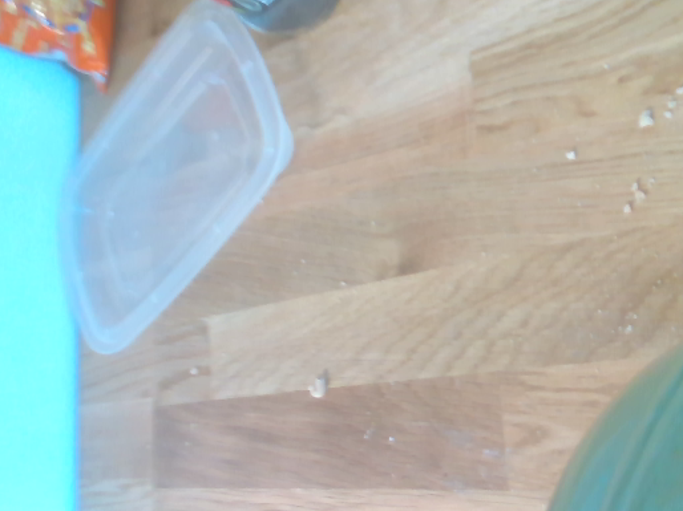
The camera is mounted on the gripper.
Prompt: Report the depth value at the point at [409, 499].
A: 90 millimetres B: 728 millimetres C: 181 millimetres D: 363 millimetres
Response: D

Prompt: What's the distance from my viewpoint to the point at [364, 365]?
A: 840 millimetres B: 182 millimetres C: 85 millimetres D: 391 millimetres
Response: D

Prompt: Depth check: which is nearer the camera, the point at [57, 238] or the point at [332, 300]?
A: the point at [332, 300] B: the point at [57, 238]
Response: A

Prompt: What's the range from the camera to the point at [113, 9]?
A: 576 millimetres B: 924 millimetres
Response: A

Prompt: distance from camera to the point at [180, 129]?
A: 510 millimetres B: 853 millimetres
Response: A

